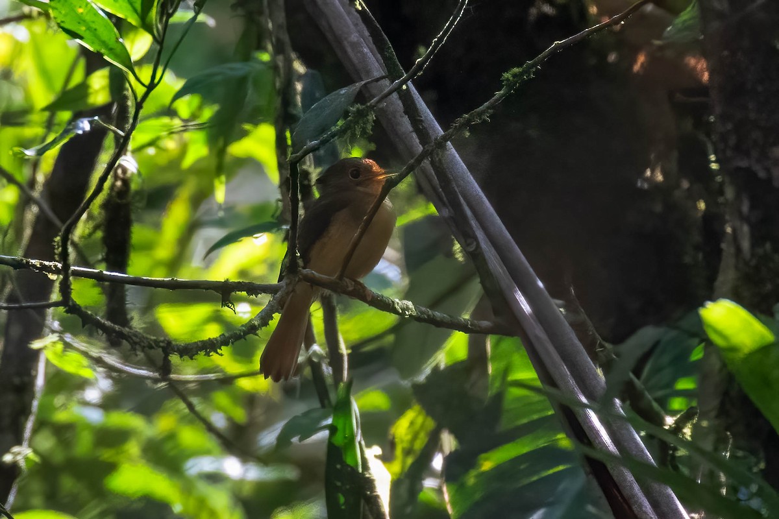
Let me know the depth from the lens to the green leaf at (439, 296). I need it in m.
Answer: Roughly 0.693 meters.
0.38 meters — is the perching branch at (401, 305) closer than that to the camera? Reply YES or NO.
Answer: NO.
